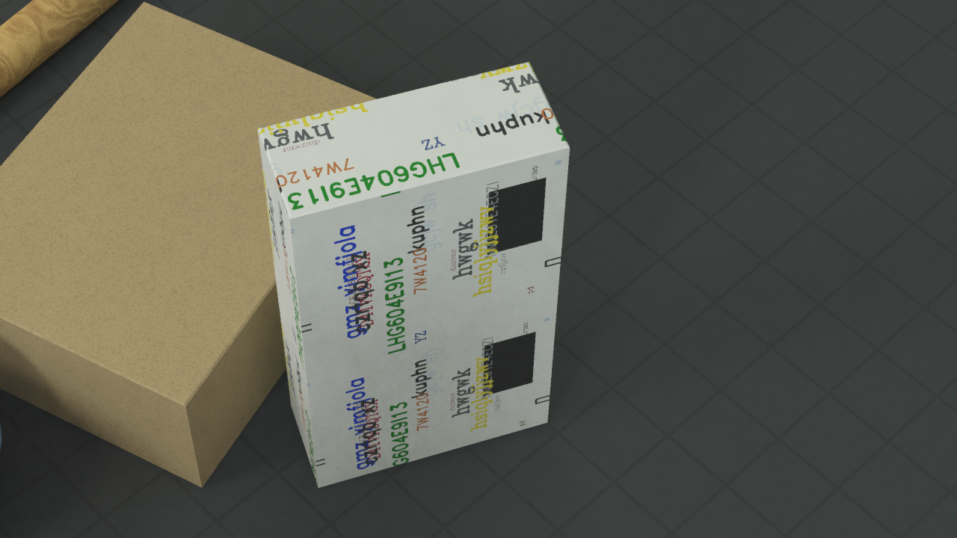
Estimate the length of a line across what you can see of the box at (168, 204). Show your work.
Actual size ≈ 17.5 cm
Edge pixels: (77, 425), (237, 40)
Size in pixels = √((237 − 77)² + (425 − 40)²) = 417 px
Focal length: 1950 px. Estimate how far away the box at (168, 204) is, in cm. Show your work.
Depth = focal length × actual size ÷ size in pixels = 1950 × 17.5 ÷ 417 = 81.8 cm
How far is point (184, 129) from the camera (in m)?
0.796
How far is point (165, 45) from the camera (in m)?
0.823
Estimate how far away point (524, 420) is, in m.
0.780
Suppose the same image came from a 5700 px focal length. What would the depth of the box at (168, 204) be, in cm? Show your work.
Depth = focal length × actual size ÷ size in pixels = 5700 × 17.5 ÷ 417 = 239.2 cm
